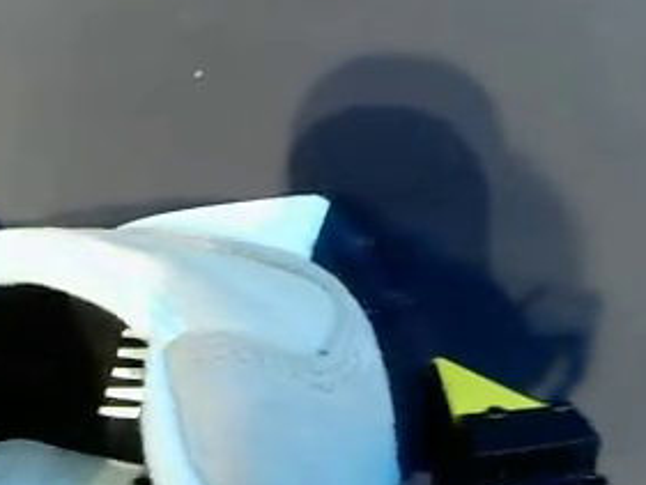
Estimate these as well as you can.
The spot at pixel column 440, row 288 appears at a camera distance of 6.1 inches.
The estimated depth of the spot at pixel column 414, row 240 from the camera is 6.1 inches.
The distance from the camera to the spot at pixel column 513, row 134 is 5.9 inches.
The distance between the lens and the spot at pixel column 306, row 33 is 6.0 inches.
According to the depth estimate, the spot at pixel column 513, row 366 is 6.1 inches from the camera.
